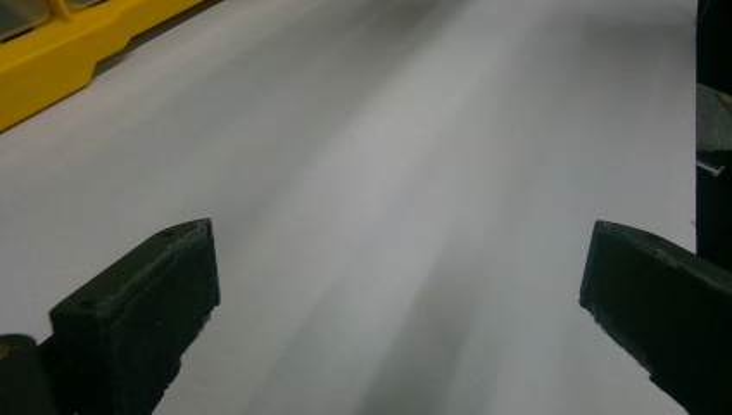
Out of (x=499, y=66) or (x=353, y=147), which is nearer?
(x=353, y=147)

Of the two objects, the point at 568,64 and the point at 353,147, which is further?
the point at 568,64

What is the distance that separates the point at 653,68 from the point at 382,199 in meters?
0.24

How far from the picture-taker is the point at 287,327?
0.446 feet

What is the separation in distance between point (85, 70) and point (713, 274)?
0.792 ft

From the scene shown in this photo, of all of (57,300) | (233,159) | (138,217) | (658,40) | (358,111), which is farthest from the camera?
(658,40)

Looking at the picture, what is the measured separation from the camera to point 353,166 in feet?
0.60

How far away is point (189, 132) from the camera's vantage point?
0.594 feet

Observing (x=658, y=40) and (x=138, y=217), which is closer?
(x=138, y=217)

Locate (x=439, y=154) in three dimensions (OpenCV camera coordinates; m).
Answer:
(0.038, -0.028, 0.195)

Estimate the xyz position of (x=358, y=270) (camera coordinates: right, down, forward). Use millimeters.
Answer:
(-3, 25, 152)

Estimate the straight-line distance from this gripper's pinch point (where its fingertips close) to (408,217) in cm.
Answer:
5.8

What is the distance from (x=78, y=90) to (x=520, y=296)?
0.23 metres

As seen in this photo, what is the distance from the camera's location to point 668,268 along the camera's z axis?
0.204ft

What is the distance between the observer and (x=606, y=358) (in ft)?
0.47

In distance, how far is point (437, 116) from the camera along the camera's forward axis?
211mm

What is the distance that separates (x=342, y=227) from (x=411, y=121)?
78 millimetres

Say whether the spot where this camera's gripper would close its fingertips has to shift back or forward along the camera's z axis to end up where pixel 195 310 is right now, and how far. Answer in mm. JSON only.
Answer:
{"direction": "back", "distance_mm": 32}

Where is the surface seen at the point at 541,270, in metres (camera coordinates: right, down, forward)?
(0.077, 0.027, 0.164)

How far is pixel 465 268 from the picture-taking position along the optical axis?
0.522 ft

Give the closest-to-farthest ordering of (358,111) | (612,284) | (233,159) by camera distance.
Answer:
(612,284)
(233,159)
(358,111)

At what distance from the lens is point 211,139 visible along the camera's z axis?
0.18 metres

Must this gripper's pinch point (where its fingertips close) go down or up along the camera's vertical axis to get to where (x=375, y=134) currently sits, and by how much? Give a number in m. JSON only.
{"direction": "up", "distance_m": 0.046}

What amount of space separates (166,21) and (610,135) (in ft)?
0.91

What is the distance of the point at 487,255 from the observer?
0.17m

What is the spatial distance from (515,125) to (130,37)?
0.21m

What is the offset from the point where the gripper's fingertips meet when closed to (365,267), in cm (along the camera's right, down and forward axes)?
(-1.0, 1.7, 4.0)
